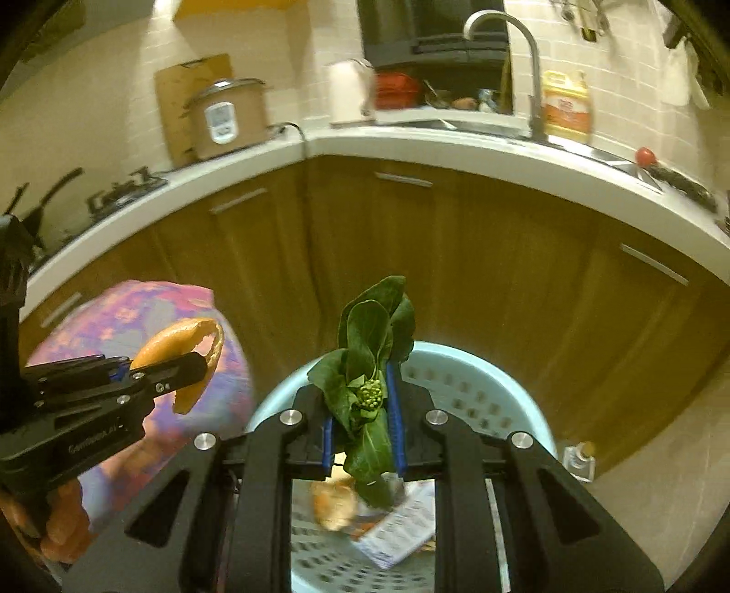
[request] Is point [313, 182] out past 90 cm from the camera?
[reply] No.
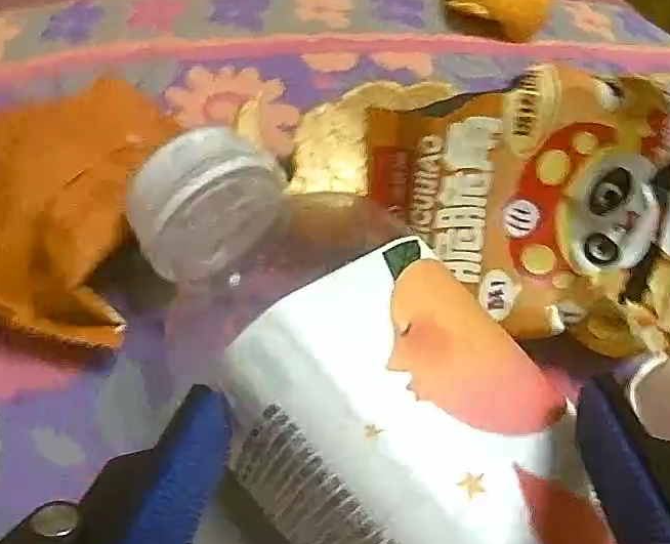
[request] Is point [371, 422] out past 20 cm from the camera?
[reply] No.
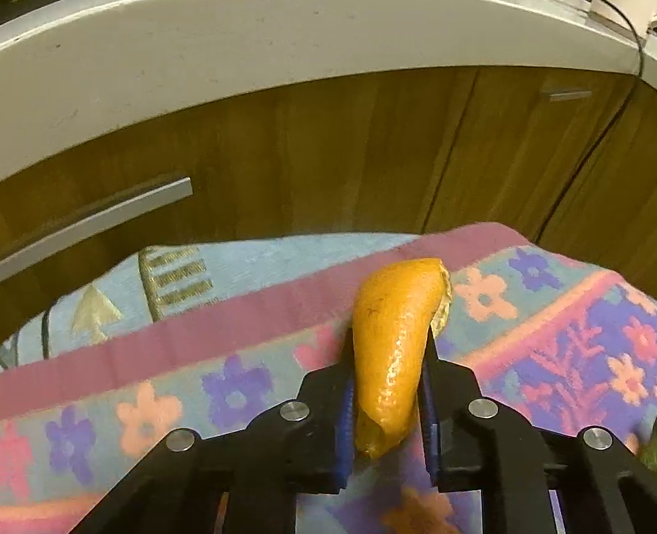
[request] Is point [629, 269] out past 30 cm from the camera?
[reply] Yes.
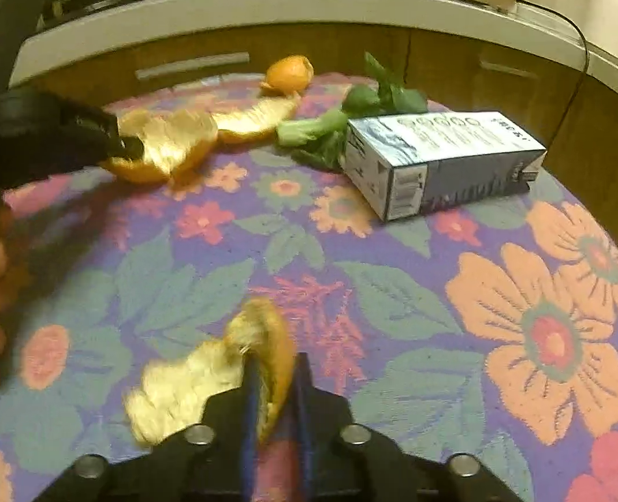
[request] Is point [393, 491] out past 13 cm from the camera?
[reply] No.
